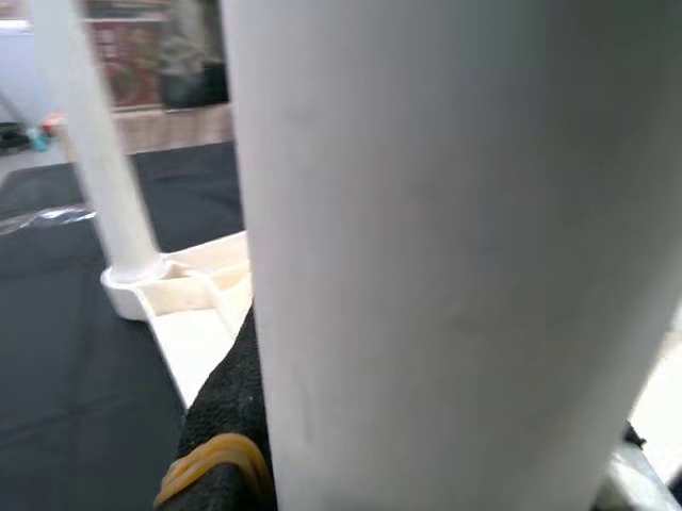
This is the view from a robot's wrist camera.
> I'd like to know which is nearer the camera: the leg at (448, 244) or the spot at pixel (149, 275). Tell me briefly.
I'd say the leg at (448, 244).
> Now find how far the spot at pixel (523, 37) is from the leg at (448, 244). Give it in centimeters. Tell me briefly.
That's roughly 2.2 centimetres.
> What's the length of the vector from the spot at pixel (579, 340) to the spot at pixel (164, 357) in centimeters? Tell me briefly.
Best guess: 26.4 centimetres.
